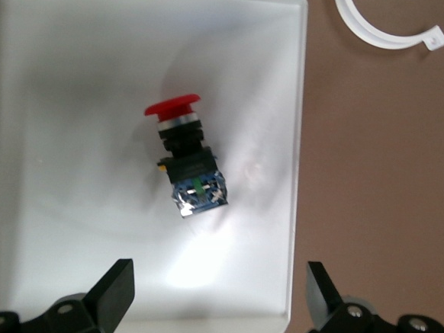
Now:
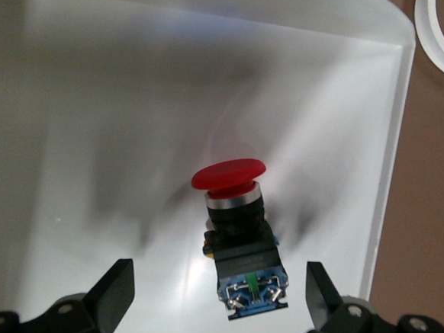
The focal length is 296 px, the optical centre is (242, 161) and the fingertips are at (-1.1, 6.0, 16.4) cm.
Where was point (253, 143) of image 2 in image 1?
[192, 88]
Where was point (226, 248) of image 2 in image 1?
[174, 159]
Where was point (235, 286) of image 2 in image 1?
[185, 190]
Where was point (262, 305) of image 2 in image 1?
[208, 204]
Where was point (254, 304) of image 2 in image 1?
[201, 204]
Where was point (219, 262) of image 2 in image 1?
[170, 169]
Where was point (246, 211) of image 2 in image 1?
[186, 128]
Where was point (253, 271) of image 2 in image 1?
[197, 176]
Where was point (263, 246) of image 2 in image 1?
[202, 155]
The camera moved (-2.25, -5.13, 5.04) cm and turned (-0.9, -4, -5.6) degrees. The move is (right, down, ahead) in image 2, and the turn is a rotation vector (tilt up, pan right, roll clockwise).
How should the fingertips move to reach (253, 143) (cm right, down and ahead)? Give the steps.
In image 1: (192, 88)
Lens distortion: small
Without the rotation = (192, 88) rotated by (0.9, 4, 5.6) degrees = (220, 80)
Parallax in y = 80 - 143 = -63 px
Pixels from centre = 80 - 161 = -81 px
Depth = (focal length * move down - pixels from centre * move ahead) / parallax = (296 * (-5.13) - (-81) * 5.04) / (-63) = (-1518.48 - (-408.24)) / (-63) = -1110.24 / (-63) = 17.6 cm
Right of the camera = (x - centre x) * depth / focal length = (253 - 242) * 17.6 / 296 = 0.7 cm
Down from the camera = (y - centre y) * depth / focal length = (143 - 161) * 17.6 / 296 = -1.1 cm
Offset = (right, down, depth) - fingertips = (0.7, -1.1, 17.6) - (-1.1, 6.0, 16.4) = (1.8, -7.1, 1.2) cm
Would the fingertips close on that exact spot? no
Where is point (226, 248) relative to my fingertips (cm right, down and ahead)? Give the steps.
In image 1: (174, 159)
Lens distortion: small
Without the rotation = (174, 159) rotated by (0.9, 4, 5.6) degrees = (196, 149)
Parallax in y = 149 - 248 = -99 px
Pixels from centre = 149 - 161 = -12 px
Depth = (focal length * move down - pixels from centre * move ahead) / parallax = (296 * (-5.13) - (-12) * 5.04) / (-99) = (-1518.48 - (-60.48)) / (-99) = -1458 / (-99) = 14.7 cm
Right of the camera = (x - centre x) * depth / focal length = (226 - 242) * 14.7 / 296 = -0.8 cm
Down from the camera = (y - centre y) * depth / focal length = (248 - 161) * 14.7 / 296 = 4.3 cm
Offset = (right, down, depth) - fingertips = (-0.8, 4.3, 14.7) - (-1.1, 6.0, 16.4) = (0.3, -1.7, -1.7) cm
Would the fingertips close on that exact spot? no
